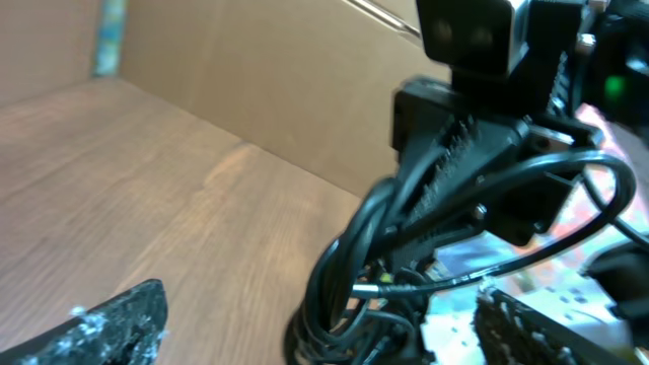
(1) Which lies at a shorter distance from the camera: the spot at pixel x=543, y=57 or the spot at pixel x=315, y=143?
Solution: spot at pixel x=543, y=57
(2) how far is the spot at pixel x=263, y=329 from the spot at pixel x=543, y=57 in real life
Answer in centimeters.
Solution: 50.2
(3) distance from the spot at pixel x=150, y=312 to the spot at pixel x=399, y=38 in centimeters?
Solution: 76.9
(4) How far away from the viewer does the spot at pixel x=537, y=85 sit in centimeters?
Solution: 14.8
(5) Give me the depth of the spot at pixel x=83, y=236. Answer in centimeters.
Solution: 48.8
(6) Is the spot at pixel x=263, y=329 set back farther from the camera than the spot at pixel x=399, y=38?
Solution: No.
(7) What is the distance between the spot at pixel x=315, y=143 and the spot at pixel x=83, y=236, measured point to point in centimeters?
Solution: 55.6
